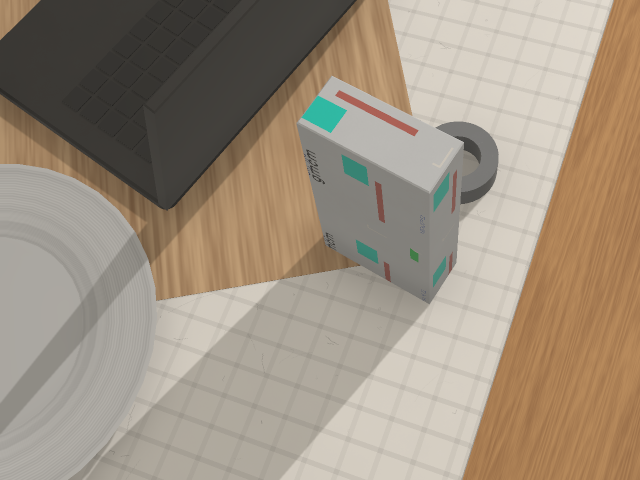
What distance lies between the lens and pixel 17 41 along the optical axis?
77.5 centimetres

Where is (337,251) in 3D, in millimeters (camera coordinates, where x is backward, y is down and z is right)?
(-686, 8, 12)

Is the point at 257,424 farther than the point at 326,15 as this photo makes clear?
No

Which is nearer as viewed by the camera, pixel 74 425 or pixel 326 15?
pixel 74 425

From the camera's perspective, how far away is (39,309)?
2.259ft

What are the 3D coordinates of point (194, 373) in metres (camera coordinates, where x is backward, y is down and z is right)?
(-0.663, 0.089, -0.084)

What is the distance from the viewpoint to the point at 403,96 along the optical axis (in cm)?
73.3

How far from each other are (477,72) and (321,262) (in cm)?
18.9

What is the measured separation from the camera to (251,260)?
69.2cm

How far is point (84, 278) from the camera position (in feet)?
2.269

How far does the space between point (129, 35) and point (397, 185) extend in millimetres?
330

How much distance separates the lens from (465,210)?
691 mm

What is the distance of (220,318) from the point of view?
2.221 ft

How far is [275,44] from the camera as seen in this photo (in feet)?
2.121

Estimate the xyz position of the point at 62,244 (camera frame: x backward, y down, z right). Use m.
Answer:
(-0.704, 0.003, -0.183)

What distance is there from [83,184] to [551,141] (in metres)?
0.337

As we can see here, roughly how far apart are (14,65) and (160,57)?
11.5 cm

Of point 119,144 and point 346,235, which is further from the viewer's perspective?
point 119,144

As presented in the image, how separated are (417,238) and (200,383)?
18.7 cm

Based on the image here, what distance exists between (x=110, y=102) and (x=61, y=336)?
0.182 m

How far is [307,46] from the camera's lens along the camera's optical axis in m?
0.733
